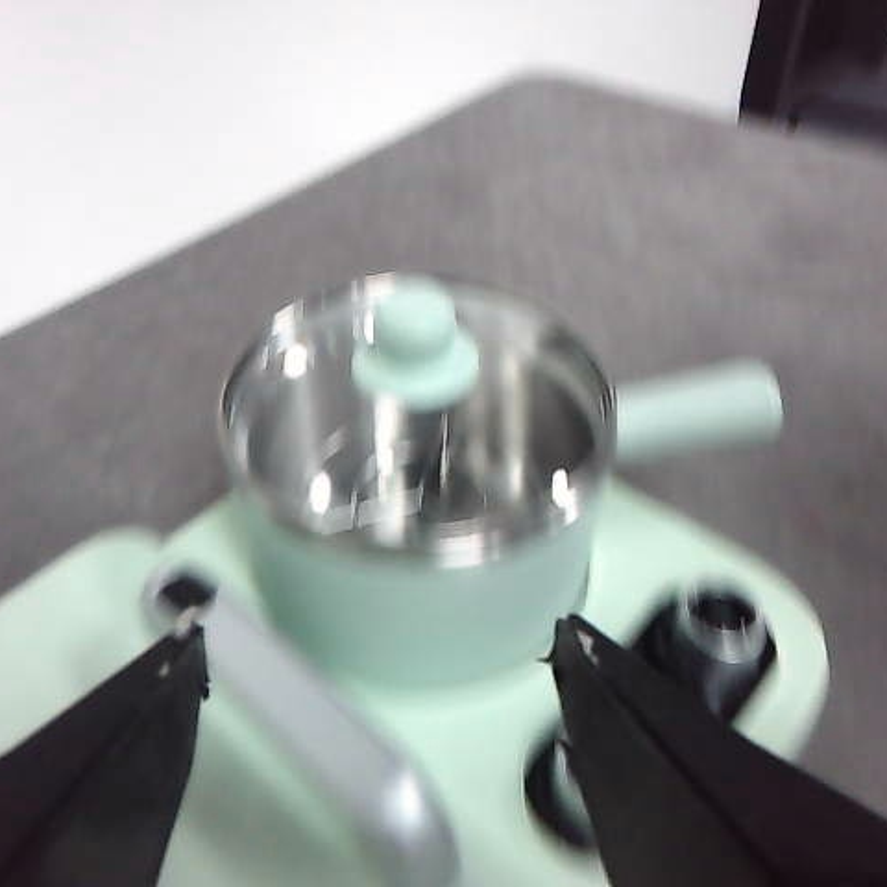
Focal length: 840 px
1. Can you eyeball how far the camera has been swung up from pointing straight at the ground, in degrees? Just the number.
47
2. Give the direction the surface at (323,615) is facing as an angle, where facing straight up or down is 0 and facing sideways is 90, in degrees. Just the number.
89
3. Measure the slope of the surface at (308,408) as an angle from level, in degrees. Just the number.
72
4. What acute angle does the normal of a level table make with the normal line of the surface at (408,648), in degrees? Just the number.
88
